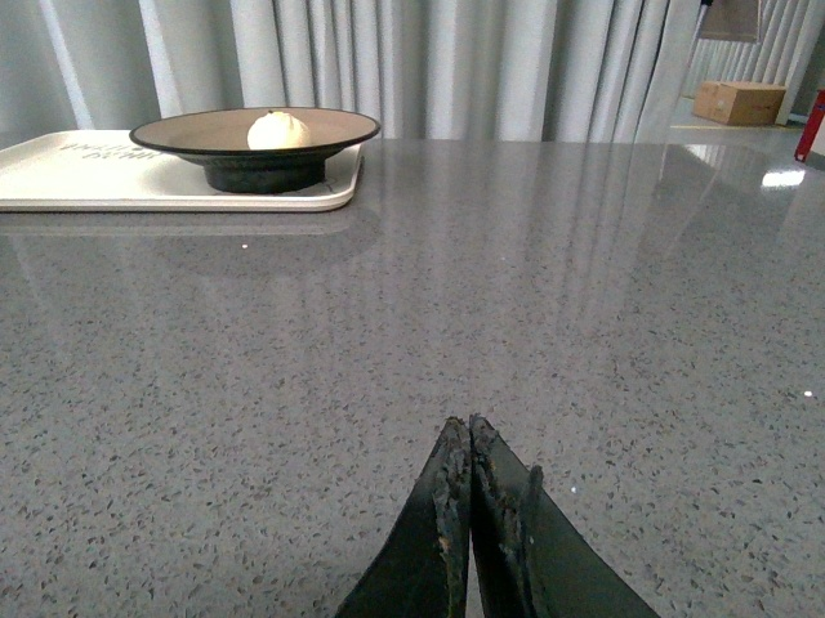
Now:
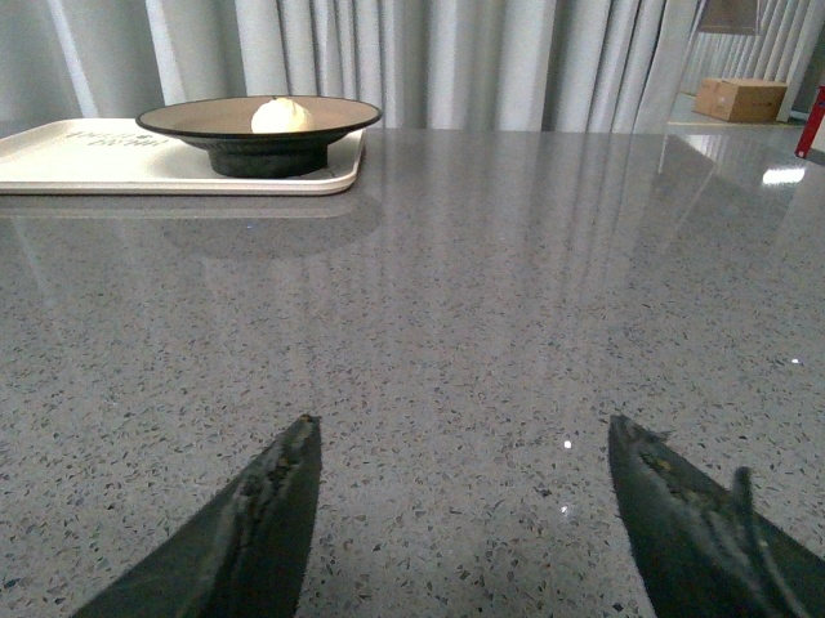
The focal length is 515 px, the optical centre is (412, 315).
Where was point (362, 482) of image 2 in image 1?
[359, 534]
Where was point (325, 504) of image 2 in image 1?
[319, 560]
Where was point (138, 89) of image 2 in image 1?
[134, 98]
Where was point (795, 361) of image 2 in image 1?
[809, 393]
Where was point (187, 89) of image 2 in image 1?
[183, 100]
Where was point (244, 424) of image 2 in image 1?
[235, 468]
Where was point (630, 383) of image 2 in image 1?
[638, 419]
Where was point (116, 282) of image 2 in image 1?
[107, 308]
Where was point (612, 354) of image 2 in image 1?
[619, 387]
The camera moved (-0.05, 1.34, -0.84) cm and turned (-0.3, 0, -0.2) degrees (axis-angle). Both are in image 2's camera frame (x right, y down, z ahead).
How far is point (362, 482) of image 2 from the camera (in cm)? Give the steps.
In image 1: (359, 534)
Lens distortion: small
With the camera's turn undone = (359, 534) rotated by (0.3, 0, 0.2) degrees = (358, 531)
Parallax in y = 531 - 482 = 49 px
Pixels from centre = 531 - 315 = 216 px
Depth = (focal length * move down - pixels from centre * move ahead) / parallax = (515 * 1.34 - 216 * (-0.84)) / 49 = (690.1 - (-181.44)) / 49 = 871.54 / 49 = 17.8 cm
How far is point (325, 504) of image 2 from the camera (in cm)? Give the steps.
In image 1: (319, 560)
Lens distortion: small
With the camera's turn undone = (319, 560) rotated by (0.3, 0, 0.2) degrees = (318, 556)
Parallax in y = 556 - 504 = 52 px
Pixels from centre = 556 - 315 = 241 px
Depth = (focal length * move down - pixels from centre * move ahead) / parallax = (515 * 1.34 - 241 * (-0.84)) / 52 = (690.1 - (-202.44)) / 52 = 892.54 / 52 = 17.2 cm
